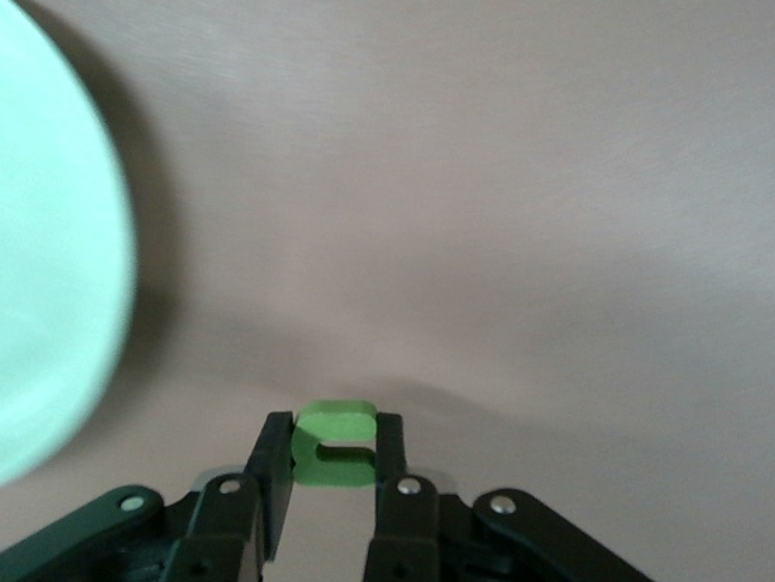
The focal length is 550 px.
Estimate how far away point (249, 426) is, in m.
0.212
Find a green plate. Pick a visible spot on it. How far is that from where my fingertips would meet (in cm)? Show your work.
Where the fingertips would meet: pixel (332, 465), depth ≈ 16.4 cm
Green plate: pixel (23, 235), depth ≈ 20.1 cm
Forward = object depth − fingertip depth = 20.1 − 16.4 = 3.7 cm
Right of the fingertips ≈ -11.7 cm
Down from the fingertips ≈ -7.1 cm
Straight-line distance = √(forward² + right² + down²) = √(3.7² + (-11.7)² + (-7.1)²) = 14.2 cm
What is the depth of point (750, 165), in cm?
18.7
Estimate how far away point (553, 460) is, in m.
0.208
